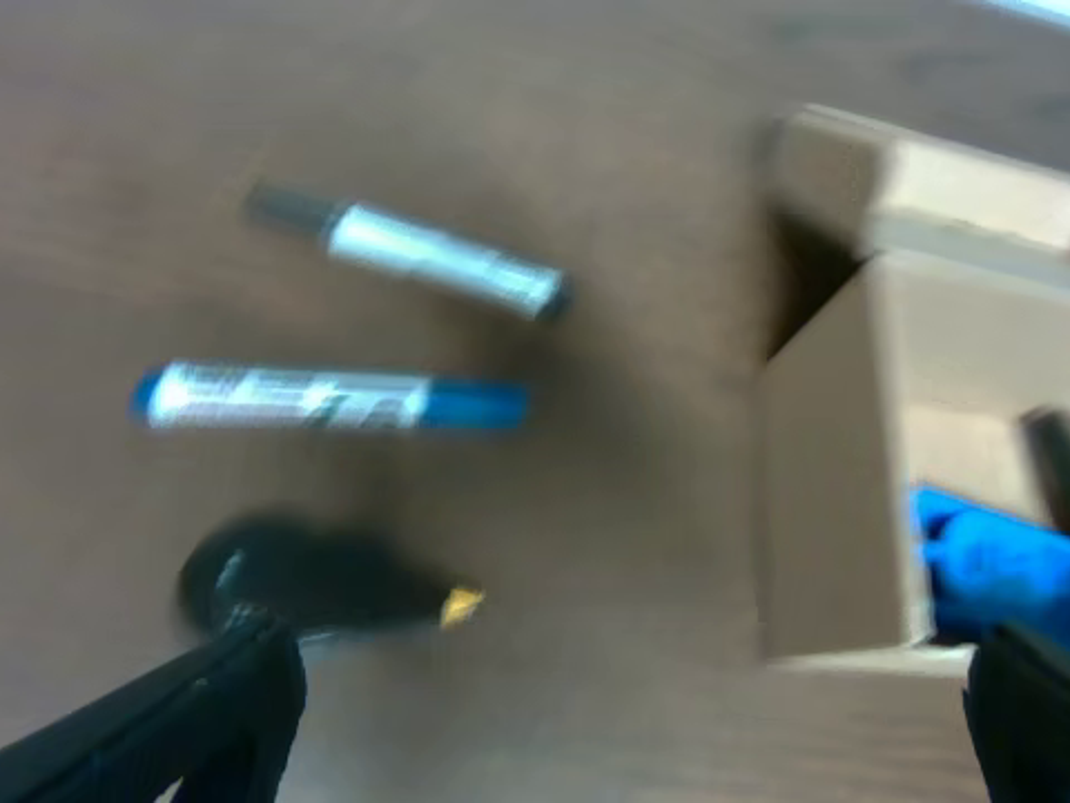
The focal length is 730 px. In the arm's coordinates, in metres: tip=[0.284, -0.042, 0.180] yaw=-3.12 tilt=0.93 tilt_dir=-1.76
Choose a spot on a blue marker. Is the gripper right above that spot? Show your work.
Blue marker: pixel (195, 393)
Spot straight below the gripper: (479, 709)
Gap right in the picture ≈ -0.115 m
Gap up in the picture ≈ 0.103 m
Picture right, in the arm's axes = (cos(yaw), sin(yaw)) = (cos(-3.12), sin(-3.12)) = (-1.000, -0.022)
Picture up, in the arm's axes = (-sin(yaw), cos(yaw)) = (0.022, -1.000)
Move = gap right × picture right + gap up × picture up = -0.115 × (-1.000, -0.022) + 0.103 × (0.022, -1.000) = (0.117, -0.100) m
Target = tip + move = (0.284, -0.042) + (0.117, -0.100) = (0.401, -0.142) m
Length of the move = √(0.117² + (-0.100)²) = 0.154 m
Lined up (within 0.02 m)? 0.154 ≥ 0.02, so no
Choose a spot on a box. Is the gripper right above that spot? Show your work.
Box: pixel (993, 320)
Spot straight below the gripper: (479, 709)
Gap right in the picture ≈ 0.184 m
Gap up in the picture ≈ 0.147 m
Picture right, in the arm's axes = (cos(yaw), sin(yaw)) = (cos(-3.12), sin(-3.12)) = (-1.000, -0.022)
Picture up, in the arm's axes = (-sin(yaw), cos(yaw)) = (0.022, -1.000)
Move = gap right × picture right + gap up × picture up = 0.184 × (-1.000, -0.022) + 0.147 × (0.022, -1.000) = (-0.181, -0.151) m
Target = tip + move = (0.284, -0.042) + (-0.181, -0.151) = (0.103, -0.193) m
Length of the move = √((-0.181)² + (-0.151)²) = 0.236 m
Lined up (within 0.02 m)? 0.236 ≥ 0.02, so no
